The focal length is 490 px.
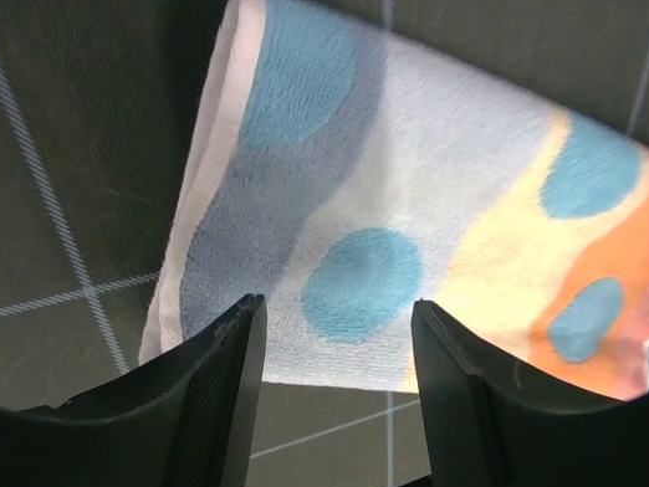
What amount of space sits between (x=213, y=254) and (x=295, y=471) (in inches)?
5.66

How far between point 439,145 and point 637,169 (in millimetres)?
84

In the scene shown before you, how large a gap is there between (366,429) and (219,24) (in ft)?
0.629

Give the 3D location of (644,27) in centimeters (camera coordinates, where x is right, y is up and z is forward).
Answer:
(11.6, 7.9, 17.1)

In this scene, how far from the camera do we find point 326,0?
136 mm

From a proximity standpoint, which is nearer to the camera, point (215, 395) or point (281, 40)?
point (215, 395)

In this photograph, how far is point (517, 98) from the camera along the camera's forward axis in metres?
0.151

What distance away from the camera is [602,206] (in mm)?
181

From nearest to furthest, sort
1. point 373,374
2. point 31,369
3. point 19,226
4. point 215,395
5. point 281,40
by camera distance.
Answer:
point 215,395
point 281,40
point 19,226
point 31,369
point 373,374

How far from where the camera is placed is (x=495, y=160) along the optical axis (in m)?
0.159

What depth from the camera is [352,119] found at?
0.139m

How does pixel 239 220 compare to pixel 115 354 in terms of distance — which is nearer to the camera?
pixel 239 220

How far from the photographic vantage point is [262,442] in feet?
0.725

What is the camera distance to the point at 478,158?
6.18 inches

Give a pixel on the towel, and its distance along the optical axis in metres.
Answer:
[448,235], 0.172 metres

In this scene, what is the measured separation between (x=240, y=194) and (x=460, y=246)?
0.272 ft

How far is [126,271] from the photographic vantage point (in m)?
0.159

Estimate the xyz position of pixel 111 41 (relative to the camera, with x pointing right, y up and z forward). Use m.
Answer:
(-0.054, 0.051, 0.126)
